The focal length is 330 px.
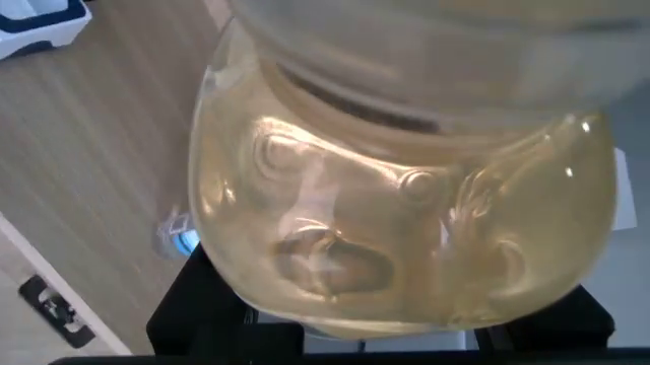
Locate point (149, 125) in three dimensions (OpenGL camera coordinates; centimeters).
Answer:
(-24.7, 7.9, -46.4)

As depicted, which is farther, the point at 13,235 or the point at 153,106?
the point at 153,106

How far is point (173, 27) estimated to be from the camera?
1.766 ft

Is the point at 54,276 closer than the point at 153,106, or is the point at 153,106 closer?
the point at 54,276

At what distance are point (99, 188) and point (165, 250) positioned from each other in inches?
4.35

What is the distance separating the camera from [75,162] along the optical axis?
1.231 ft

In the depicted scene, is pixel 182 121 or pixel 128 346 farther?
pixel 182 121

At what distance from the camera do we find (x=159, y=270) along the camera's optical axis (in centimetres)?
42.8

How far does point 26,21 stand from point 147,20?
0.21 m

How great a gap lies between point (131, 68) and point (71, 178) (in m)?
0.18

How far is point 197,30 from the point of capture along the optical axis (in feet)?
1.90

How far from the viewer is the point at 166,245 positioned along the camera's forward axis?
43.7 centimetres

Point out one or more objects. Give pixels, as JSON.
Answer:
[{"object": "yellow bottle", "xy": [406, 223]}]

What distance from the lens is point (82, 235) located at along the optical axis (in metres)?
0.37

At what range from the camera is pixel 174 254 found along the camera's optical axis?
16.64 inches

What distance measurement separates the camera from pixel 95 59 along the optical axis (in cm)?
42.1

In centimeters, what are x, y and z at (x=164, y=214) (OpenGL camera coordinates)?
(-22.1, -4.7, -45.3)

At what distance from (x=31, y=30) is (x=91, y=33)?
125 mm
